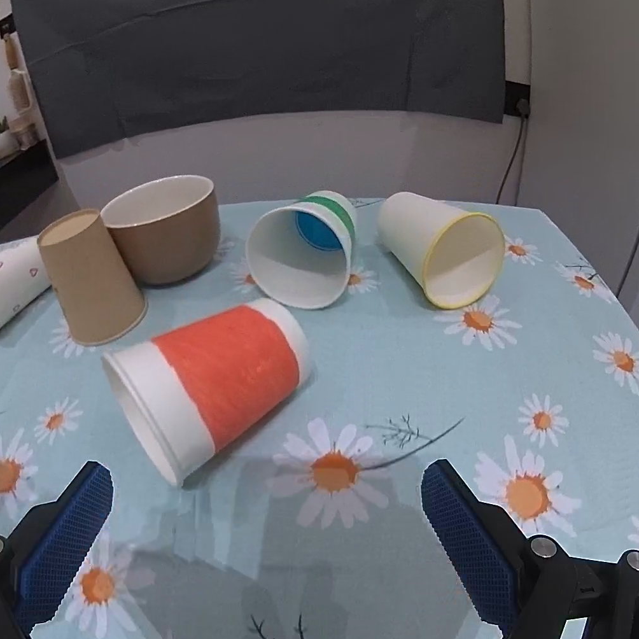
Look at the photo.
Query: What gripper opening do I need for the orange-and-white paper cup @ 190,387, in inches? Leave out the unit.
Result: 2.2
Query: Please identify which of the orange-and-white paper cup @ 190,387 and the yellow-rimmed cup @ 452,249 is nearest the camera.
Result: orange-and-white paper cup
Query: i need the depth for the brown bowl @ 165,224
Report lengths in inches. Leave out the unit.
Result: 10.5
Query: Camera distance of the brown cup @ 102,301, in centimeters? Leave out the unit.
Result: 26.3
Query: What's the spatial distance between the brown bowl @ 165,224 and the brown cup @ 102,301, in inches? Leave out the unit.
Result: 2.9
